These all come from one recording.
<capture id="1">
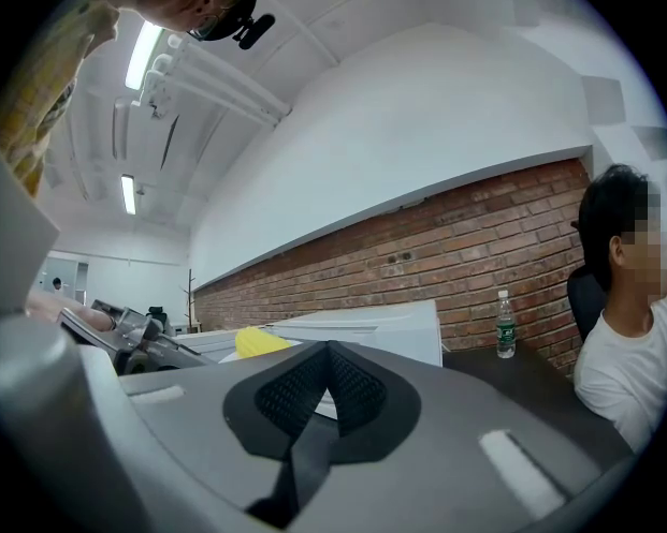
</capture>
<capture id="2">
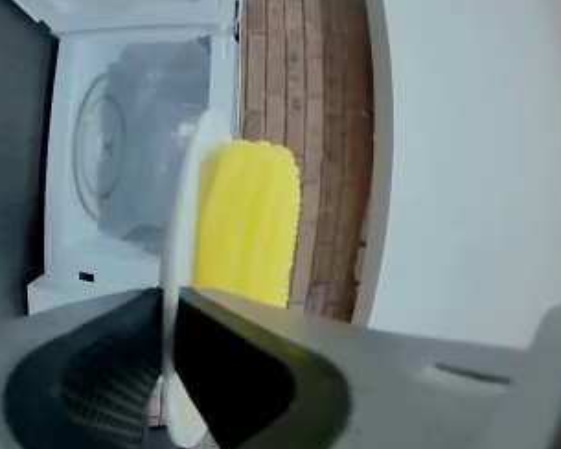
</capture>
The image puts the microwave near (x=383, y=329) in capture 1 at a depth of 24.3 cm.
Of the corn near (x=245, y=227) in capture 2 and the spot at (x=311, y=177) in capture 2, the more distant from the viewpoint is the spot at (x=311, y=177) in capture 2.
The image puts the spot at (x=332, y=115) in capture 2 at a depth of 78.8 cm.
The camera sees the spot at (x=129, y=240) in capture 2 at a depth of 35.2 cm.
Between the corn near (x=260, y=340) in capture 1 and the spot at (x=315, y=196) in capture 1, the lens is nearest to the corn near (x=260, y=340) in capture 1.
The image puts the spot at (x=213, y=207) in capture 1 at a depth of 208.0 cm.
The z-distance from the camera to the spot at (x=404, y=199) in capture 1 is 62.8 cm.
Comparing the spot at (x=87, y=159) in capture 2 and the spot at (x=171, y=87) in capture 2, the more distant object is the spot at (x=171, y=87) in capture 2.
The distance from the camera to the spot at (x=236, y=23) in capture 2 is 25.0 cm.
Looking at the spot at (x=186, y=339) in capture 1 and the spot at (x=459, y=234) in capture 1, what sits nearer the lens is the spot at (x=186, y=339) in capture 1.
